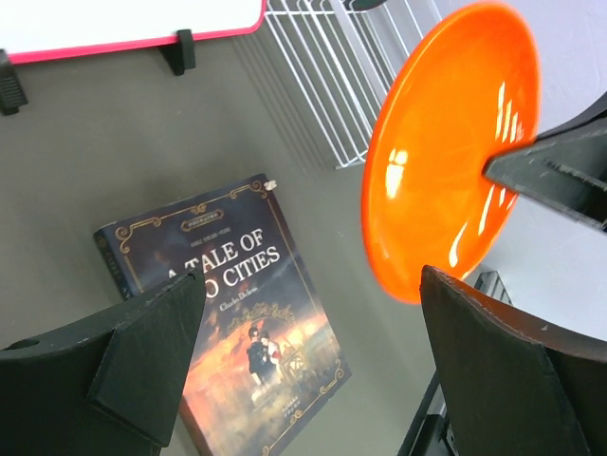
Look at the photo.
> How far away is the book at (248, 324) from the hand's fingertips, in centimetres?
16.3 cm
> What's the spacing between the jaw tips and the orange plate at (446, 161), in centimetres?
11.1 cm
